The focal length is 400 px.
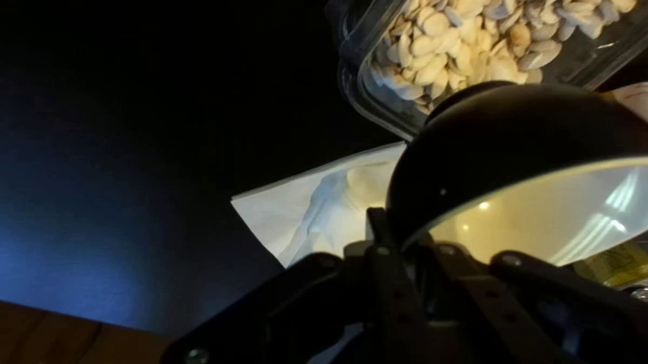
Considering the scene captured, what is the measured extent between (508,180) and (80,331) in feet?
3.637

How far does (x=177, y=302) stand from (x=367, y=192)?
0.917 feet

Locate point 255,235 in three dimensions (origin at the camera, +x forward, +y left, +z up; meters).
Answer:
(0.402, 0.069, -0.054)

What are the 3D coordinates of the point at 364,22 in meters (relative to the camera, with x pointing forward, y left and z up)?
(0.225, -0.023, 0.090)

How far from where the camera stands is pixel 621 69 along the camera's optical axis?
323 mm

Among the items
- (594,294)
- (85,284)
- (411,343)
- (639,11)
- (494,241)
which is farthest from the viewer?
(85,284)

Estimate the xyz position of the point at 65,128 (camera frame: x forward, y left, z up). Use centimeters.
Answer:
(30.9, 20.1, 4.1)

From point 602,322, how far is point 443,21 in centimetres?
19.0

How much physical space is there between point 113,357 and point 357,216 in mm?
875

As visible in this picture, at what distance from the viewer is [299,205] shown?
381 mm

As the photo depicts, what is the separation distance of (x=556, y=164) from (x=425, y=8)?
150mm

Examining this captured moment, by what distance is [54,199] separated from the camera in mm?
356

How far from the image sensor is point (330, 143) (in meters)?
0.346

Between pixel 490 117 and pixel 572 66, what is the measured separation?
0.231 m

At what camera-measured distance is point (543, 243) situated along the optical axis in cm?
20.2

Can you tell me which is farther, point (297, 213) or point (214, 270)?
point (214, 270)

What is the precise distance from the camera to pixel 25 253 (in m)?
0.396

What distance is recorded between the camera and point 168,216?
38.6 centimetres

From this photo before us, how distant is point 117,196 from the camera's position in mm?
363

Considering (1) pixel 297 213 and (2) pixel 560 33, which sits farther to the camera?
(1) pixel 297 213

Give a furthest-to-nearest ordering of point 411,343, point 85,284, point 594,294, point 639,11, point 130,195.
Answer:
point 85,284
point 130,195
point 639,11
point 594,294
point 411,343

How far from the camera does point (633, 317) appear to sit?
95 millimetres

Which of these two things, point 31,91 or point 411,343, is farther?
point 31,91
